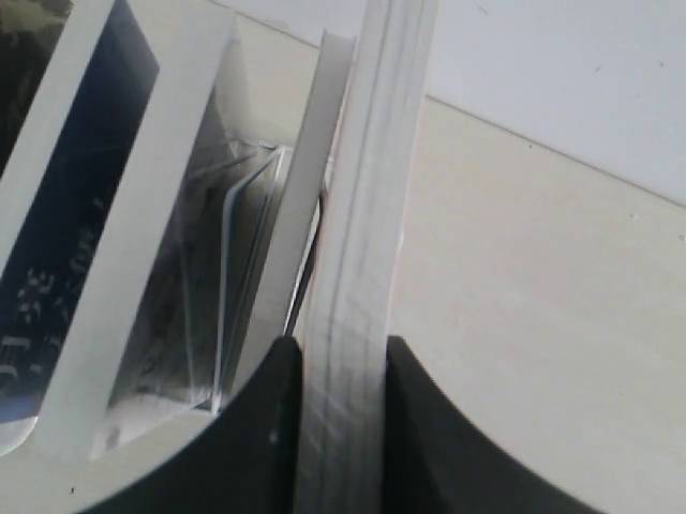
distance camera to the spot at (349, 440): 3.4 in
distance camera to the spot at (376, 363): 3.6 in
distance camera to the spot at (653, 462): 14.6 in
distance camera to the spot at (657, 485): 14.5 in
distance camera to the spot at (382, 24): 4.0 in
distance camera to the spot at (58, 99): 6.5 in
